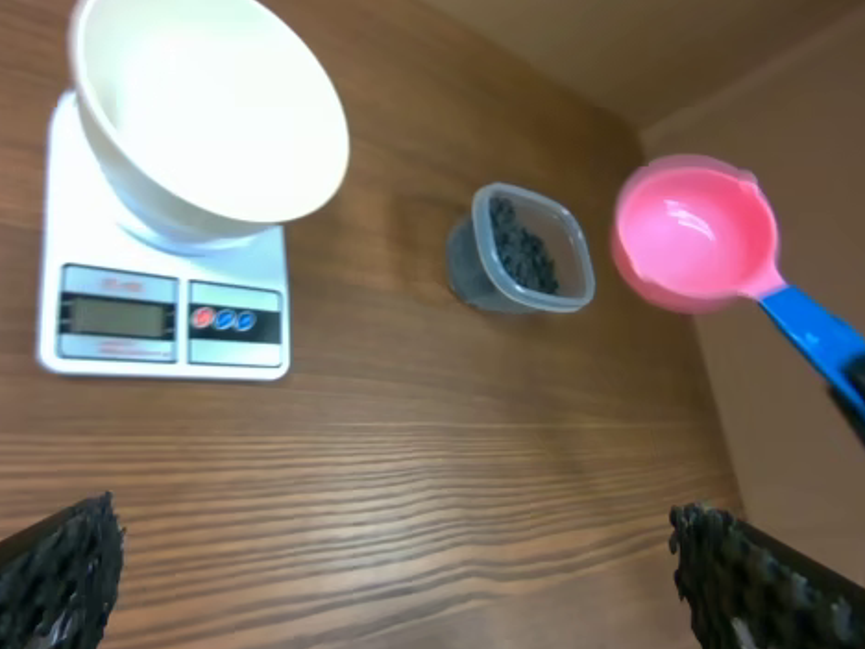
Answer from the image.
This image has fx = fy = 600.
**Question:** Left or right: which way must the jaws travel to line up with the white bowl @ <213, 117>? Tell me briefly.
**Answer:** Left for the white bowl.

**Question:** Could you work out how far sideways the hand must move to line up with the white scale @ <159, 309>? Tell me briefly.
**Answer:** From here, 16 centimeters to the left.

**Question:** Lateral offset, tool tip to the pink scoop @ <694, 226>? Tell me briefly.
**Answer:** Probably 14 centimeters to the right.

**Question:** How far away does the white bowl sit from the point where this was shot? Tell me briefly.
**Answer:** Roughly 41 centimeters from the viewpoint.

